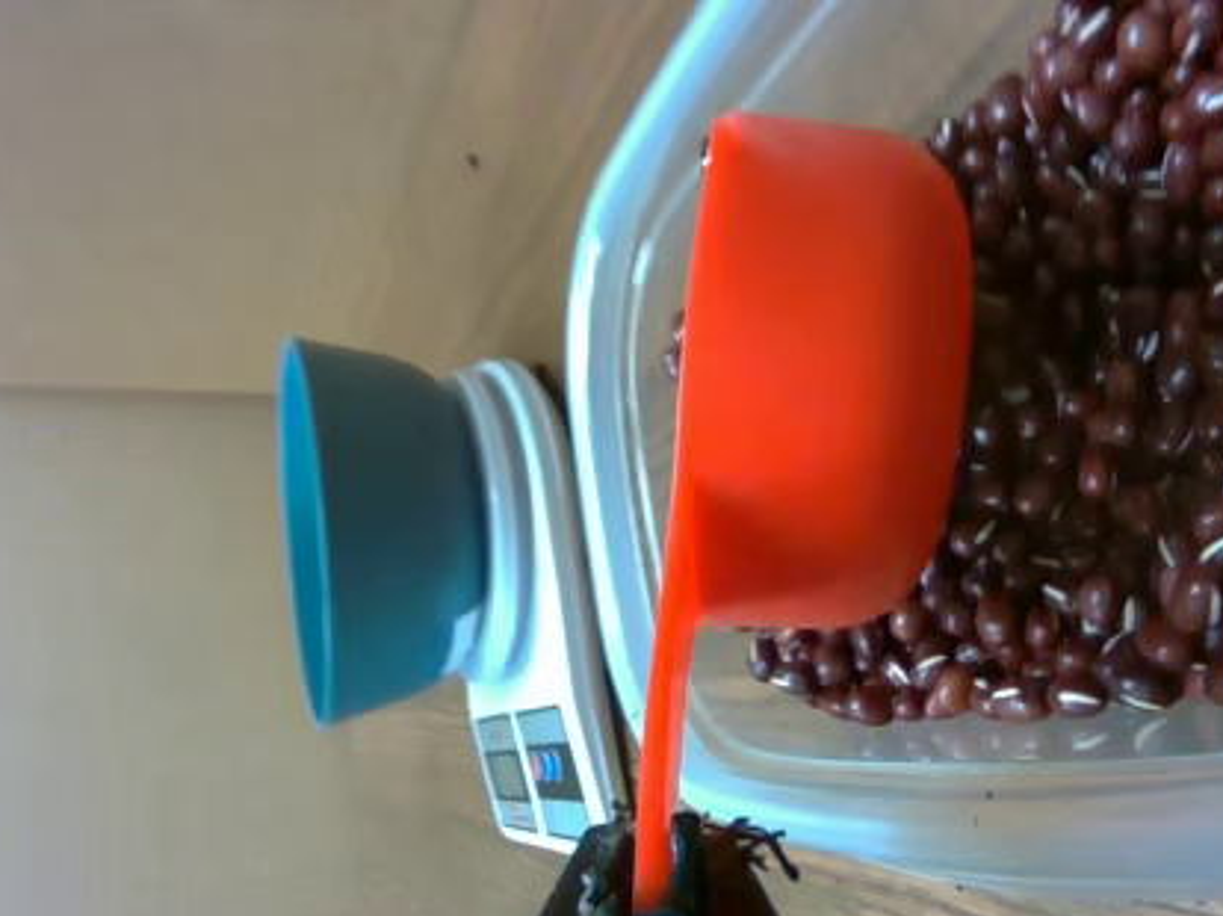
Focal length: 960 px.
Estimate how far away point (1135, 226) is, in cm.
11.8
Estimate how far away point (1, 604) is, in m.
0.975
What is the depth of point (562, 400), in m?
0.414
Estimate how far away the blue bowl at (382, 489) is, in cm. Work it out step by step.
Physical span ≈ 13.8 cm
Edge pixels: (371, 355), (400, 699)
Span in pixels = √((400 − 371)² + (699 − 355)²) = 345 px
Depth = focal length × physical span / span in pixels = 960 × 13.8 / 345 = 38.4 cm
